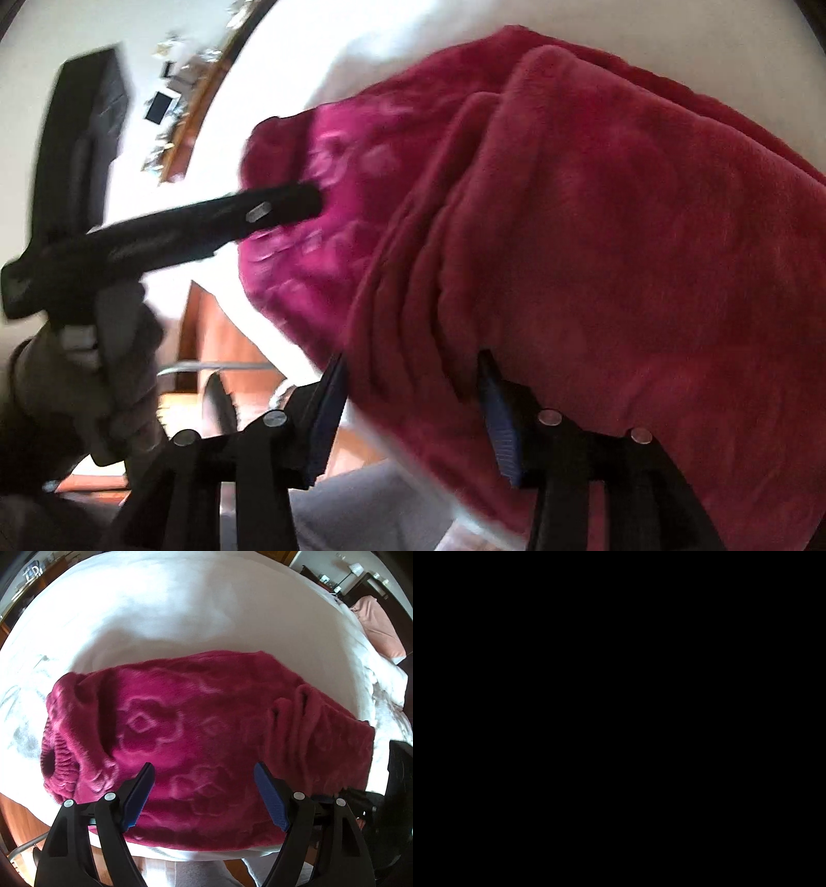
From this vantage point, how far off is the spot at (325, 639), in cm? Roughly is fine. 27 centimeters.
Guess how far the spot at (93, 631) is from the lens. Give it in cm. Roughly is fine. 22 centimeters.
Can you tell how far the spot at (285, 625) is from the camera, in cm? Roughly is fine. 25 centimeters.
What is the depth value of the spot at (294, 663), in cm? Roughly is fine. 25 centimeters.
